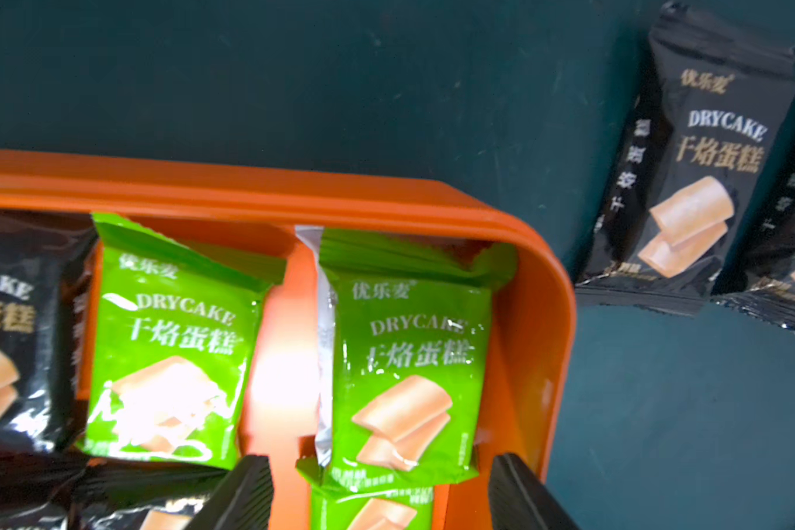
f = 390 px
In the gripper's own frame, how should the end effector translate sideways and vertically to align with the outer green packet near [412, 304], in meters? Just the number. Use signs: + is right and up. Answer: 0.008, 0.030
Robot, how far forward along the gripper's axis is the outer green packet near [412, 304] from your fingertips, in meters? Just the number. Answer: 0.029
